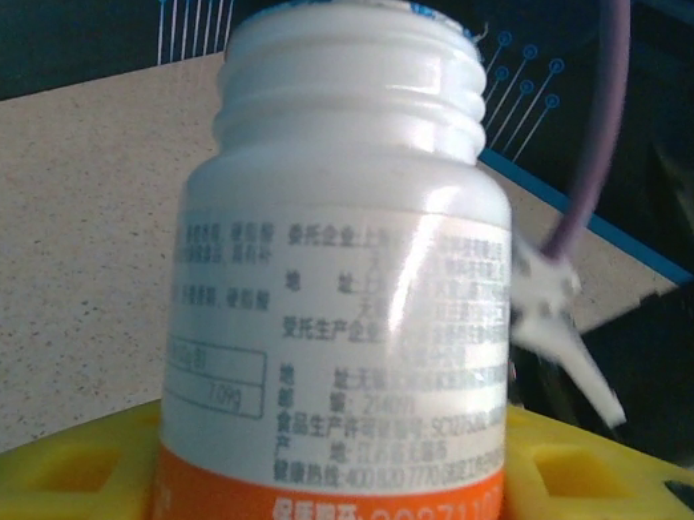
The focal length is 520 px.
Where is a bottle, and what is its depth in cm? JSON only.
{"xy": [334, 403], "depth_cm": 5.2}
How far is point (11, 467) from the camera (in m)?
0.063
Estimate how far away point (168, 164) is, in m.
0.498
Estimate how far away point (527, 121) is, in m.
0.678
